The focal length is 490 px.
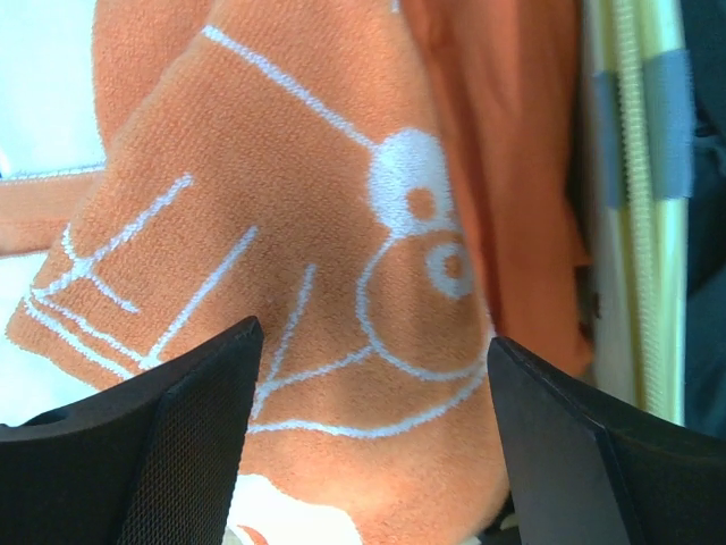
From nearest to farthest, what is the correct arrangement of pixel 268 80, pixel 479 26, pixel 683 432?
pixel 683 432 < pixel 268 80 < pixel 479 26

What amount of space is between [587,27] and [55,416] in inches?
5.94

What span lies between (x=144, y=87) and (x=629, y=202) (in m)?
0.139

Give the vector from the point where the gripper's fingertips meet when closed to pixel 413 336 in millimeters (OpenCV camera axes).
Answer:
(13, 0, 4)

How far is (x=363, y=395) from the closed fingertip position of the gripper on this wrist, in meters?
0.025

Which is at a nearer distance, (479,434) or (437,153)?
(437,153)

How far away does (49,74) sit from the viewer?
0.159 metres

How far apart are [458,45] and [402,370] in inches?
4.26

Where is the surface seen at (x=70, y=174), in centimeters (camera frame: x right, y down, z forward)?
(-9.7, -3.2, 16.4)

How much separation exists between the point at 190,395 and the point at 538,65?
0.131 metres

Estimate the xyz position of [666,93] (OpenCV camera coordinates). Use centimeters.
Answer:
(6.4, -3.8, 10.1)

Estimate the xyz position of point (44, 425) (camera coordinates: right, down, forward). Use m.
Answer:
(-0.049, 0.024, 0.076)

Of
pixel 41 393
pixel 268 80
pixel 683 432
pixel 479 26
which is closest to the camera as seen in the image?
pixel 683 432

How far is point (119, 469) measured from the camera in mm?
77

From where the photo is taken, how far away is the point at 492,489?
0.186 meters

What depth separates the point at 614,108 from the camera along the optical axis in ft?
0.359

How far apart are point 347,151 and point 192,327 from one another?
0.237ft

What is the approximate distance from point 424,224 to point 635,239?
0.055m

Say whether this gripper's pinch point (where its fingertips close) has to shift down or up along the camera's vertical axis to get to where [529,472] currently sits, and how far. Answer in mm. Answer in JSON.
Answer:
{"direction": "down", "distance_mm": 25}

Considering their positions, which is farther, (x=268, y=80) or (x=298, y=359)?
(x=298, y=359)

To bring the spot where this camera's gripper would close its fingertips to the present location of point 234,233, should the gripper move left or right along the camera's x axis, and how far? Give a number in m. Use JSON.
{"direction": "left", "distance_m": 0.039}

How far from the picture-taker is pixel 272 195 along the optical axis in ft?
0.442

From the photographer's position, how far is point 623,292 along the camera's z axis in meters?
0.119

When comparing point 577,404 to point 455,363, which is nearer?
point 577,404

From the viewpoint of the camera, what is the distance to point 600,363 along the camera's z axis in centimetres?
17.5

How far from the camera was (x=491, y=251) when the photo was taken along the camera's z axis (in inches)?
7.17

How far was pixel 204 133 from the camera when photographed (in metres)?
0.129
